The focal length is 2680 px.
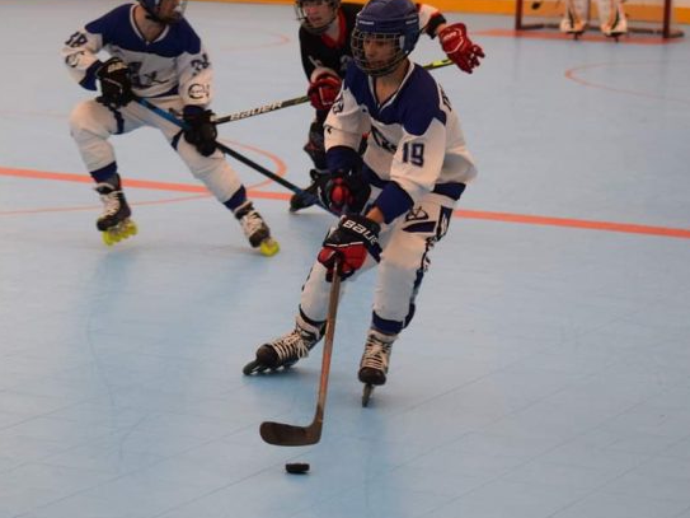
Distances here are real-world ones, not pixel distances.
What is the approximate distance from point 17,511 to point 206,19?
25.5 meters

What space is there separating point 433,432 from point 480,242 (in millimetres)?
4679

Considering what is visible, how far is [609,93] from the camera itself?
2219 cm

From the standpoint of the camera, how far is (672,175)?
16341 mm

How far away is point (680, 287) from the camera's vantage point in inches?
461

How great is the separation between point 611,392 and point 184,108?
13.6 ft

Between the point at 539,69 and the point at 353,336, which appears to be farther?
the point at 539,69

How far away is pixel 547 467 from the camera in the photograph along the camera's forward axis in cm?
797

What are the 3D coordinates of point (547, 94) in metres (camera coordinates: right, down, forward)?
(1.66, -1.35, 22.02)

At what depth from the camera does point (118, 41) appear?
12.7 metres

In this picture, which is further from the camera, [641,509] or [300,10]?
[300,10]

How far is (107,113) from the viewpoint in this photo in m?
13.0

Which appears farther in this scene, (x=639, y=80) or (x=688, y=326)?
(x=639, y=80)

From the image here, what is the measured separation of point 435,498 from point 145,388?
1.94 meters

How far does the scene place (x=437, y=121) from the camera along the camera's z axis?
28.5ft

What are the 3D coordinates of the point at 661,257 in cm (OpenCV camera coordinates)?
(149, -1, 1263)

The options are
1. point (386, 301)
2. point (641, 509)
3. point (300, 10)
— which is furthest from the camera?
point (300, 10)

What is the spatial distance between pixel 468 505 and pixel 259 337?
10.2 ft

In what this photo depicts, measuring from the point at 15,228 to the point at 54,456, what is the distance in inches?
219

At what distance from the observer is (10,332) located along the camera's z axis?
10335 millimetres

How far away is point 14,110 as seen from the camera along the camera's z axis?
2021cm

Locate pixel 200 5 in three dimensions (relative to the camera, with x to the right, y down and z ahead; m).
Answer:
(-1.93, -3.37, 35.70)

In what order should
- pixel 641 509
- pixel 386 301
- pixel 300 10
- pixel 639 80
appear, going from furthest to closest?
pixel 639 80 > pixel 300 10 > pixel 386 301 > pixel 641 509
